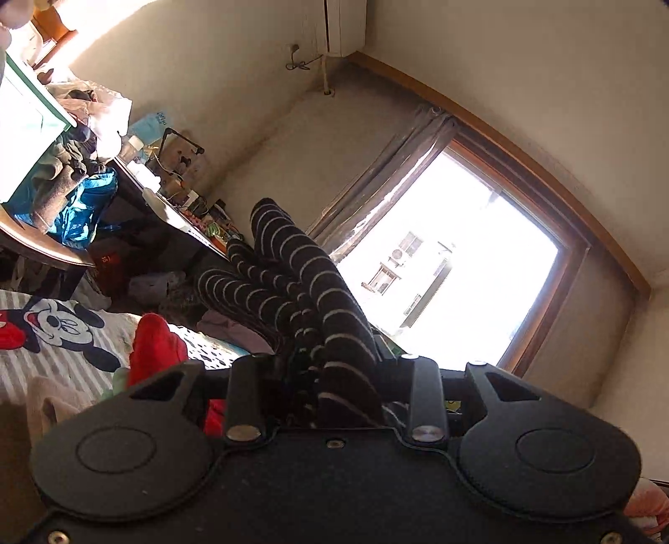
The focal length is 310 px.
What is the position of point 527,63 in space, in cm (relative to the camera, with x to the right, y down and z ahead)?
(108.1, -116.7, 122.8)

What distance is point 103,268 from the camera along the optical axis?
4.113 ft

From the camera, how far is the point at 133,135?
3.059 feet

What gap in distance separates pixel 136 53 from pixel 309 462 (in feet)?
4.701

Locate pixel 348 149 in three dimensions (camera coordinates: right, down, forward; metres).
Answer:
(0.079, -0.787, 1.942)

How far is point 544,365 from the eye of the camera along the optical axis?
1568 mm

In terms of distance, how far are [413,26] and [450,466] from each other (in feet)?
7.241

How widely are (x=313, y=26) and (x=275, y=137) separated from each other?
0.825 meters

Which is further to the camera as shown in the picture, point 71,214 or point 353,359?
point 71,214

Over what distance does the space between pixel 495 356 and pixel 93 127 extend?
2234 mm

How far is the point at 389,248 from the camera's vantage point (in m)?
1.821

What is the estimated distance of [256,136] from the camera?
1.933 meters

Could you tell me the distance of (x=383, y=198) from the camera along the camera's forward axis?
1.670 meters

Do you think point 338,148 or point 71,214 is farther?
point 338,148

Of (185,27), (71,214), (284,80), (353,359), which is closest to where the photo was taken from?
(353,359)

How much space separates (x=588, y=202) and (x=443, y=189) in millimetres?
1105

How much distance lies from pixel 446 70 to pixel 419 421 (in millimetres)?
2219

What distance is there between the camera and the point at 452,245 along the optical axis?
6.094 feet

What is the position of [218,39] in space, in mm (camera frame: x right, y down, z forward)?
(-565, -1104, 1119)

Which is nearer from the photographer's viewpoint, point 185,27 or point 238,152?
point 185,27

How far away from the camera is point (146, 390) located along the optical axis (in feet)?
0.231

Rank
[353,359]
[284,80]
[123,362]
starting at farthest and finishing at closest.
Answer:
[284,80] → [123,362] → [353,359]

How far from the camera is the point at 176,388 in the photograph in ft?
0.255
